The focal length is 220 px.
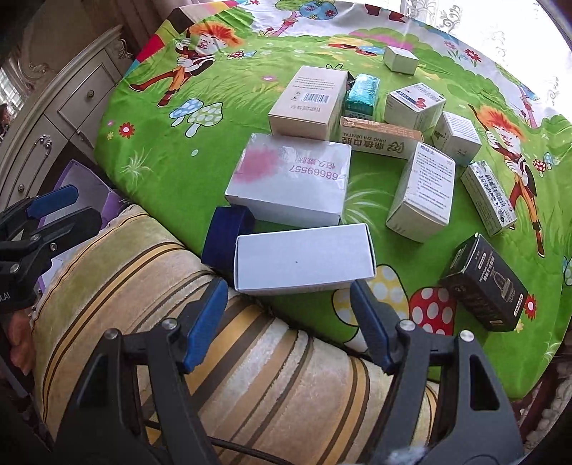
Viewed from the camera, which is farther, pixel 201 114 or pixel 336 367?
pixel 201 114

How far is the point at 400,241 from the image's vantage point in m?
0.16

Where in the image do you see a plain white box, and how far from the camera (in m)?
(304,263), 0.126 m

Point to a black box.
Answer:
(484, 284)

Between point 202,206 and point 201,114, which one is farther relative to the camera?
point 201,114

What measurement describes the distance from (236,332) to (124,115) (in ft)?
1.25

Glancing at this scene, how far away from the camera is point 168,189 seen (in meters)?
0.21

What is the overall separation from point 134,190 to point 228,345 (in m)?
0.22

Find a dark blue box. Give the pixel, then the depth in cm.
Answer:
(227, 237), 15.5 cm

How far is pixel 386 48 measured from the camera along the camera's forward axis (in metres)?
0.25

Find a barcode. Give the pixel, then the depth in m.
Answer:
(309, 98), 0.169 m

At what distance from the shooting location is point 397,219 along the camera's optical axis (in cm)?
15.3

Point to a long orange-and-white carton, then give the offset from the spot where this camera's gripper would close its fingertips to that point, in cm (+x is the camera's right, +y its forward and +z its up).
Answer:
(381, 137), offset (8.1, 4.7, 11.3)

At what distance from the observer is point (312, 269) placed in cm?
12.4

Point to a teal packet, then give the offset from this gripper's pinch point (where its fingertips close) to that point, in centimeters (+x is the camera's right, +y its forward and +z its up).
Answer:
(363, 94), offset (7.9, 7.1, 17.5)

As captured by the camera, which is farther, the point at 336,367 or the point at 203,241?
the point at 203,241

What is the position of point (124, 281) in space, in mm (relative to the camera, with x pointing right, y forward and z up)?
(-117, 120, -42)

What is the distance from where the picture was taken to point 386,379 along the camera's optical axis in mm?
111

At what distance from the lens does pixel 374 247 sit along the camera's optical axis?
0.17 metres

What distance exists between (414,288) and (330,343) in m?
0.08

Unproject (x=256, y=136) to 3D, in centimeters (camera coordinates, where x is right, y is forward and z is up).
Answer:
(-2.9, 18.0, 7.4)

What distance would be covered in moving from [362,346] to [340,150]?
5.99 inches

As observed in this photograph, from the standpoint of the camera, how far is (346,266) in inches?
4.84
